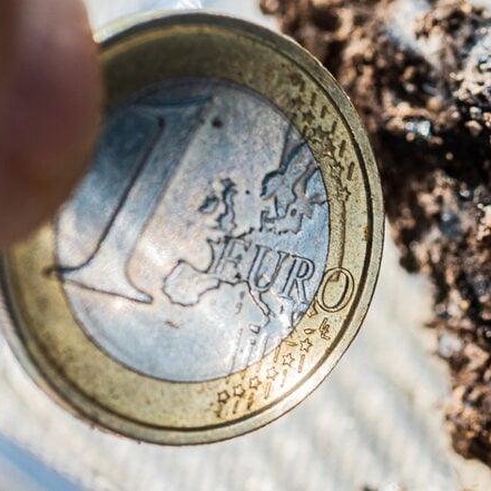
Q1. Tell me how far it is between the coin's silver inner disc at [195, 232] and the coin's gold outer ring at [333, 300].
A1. 0.009 metres.

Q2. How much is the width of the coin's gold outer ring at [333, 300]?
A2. 0.023 metres.

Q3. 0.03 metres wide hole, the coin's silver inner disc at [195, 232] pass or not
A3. Yes.

